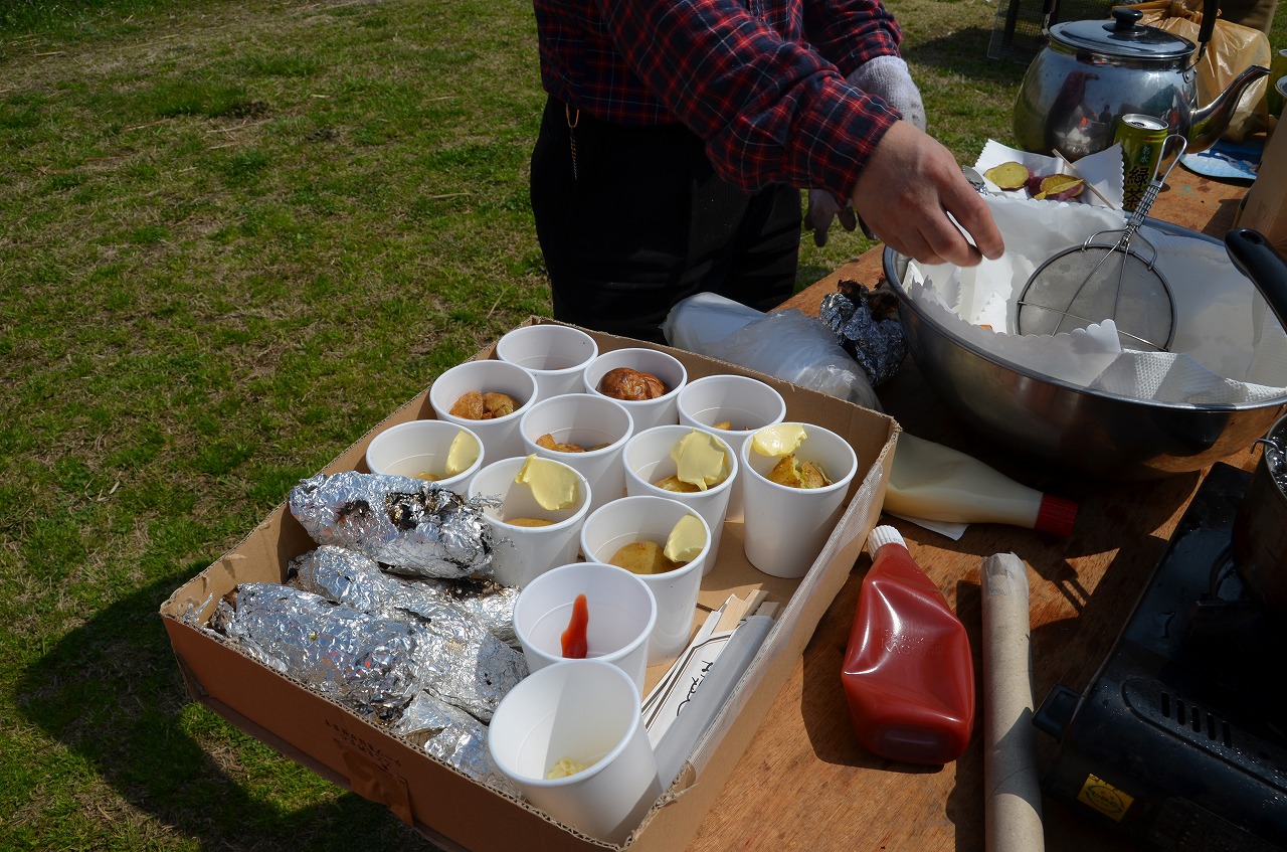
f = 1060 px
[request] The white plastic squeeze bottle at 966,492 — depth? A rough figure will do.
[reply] Roughly 0.76 metres from the viewpoint.
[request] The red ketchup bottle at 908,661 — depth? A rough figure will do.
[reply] Roughly 0.63 metres from the viewpoint.
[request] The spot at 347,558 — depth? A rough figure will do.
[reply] Roughly 0.67 metres from the viewpoint.
